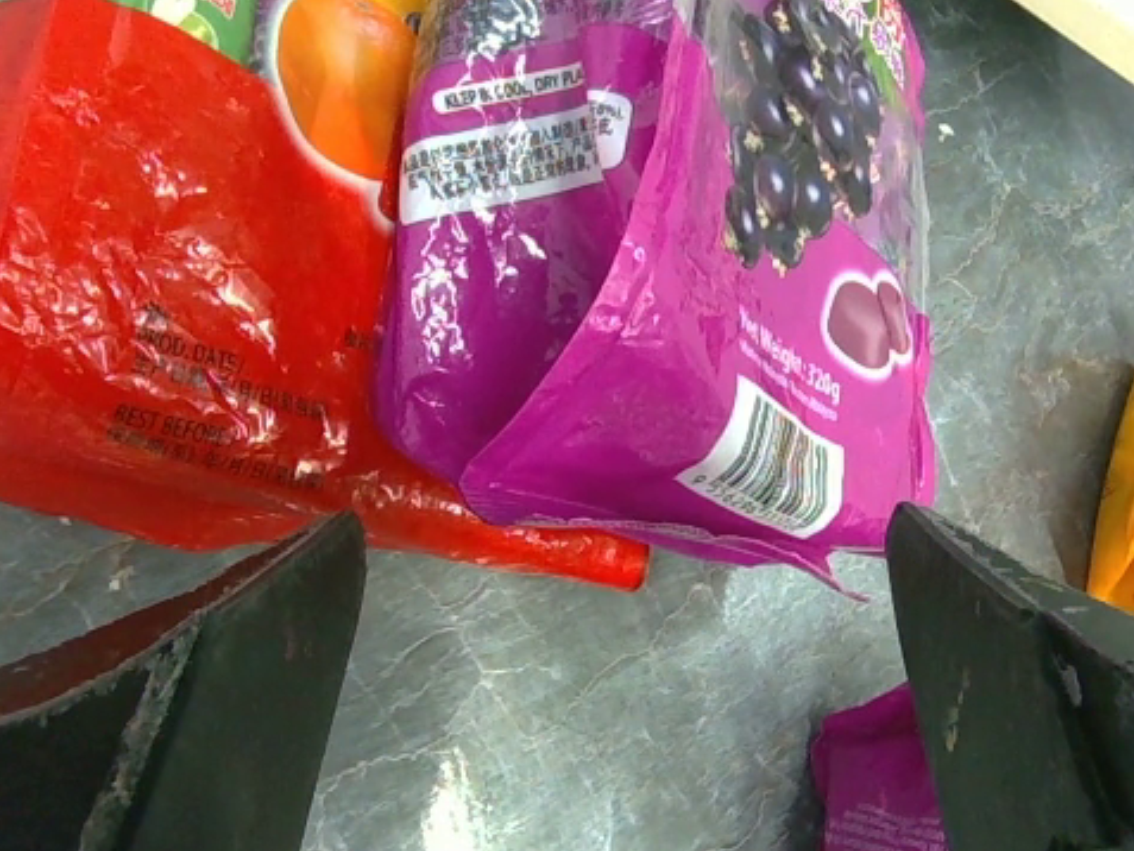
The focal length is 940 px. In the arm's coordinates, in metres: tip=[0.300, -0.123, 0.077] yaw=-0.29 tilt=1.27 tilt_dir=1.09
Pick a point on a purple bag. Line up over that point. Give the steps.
Purple bag: at (654, 333)
Going straight down, the gripper lands at: (518, 570)
Error right in the image ≈ -0.006 m (measured parallel to the ground, though from here the point appears right of the landing spot)
Error up in the image ≈ 0.025 m
Image right, in the arm's axes = (cos(yaw), sin(yaw)) = (cos(-0.29), sin(-0.29)) = (0.958, -0.286)
Image up, in the arm's axes = (-sin(yaw), cos(yaw)) = (0.286, 0.958)
Move = error right × image right + error up × image up = -0.006 × (0.958, -0.286) + 0.025 × (0.286, 0.958) = (0.001, 0.026) m
Target = tip + move = (0.300, -0.123) + (0.001, 0.026) = (0.301, -0.097) m
Length of the move = √(0.001² + 0.026²) = 0.026 m
Already lined up (within 0.02 m)? 0.026 ≥ 0.02, so no
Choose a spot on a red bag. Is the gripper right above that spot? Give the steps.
Red bag: at (158, 374)
Going straight down, the gripper lands at: (518, 570)
Error right in the image ≈ -0.069 m
Error up in the image ≈ 0.018 m
Image right, in the arm's axes = (cos(yaw), sin(yaw)) = (cos(-0.29), sin(-0.29)) = (0.958, -0.286)
Image up, in the arm's axes = (-sin(yaw), cos(yaw)) = (0.286, 0.958)
Move = error right × image right + error up × image up = -0.069 × (0.958, -0.286) + 0.018 × (0.286, 0.958) = (-0.061, 0.037) m
Target = tip + move = (0.300, -0.123) + (-0.061, 0.037) = (0.239, -0.086) m
Length of the move = √((-0.061)² + 0.037²) = 0.071 m
Lined up (within 0.02 m)? 0.071 ≥ 0.02, so no
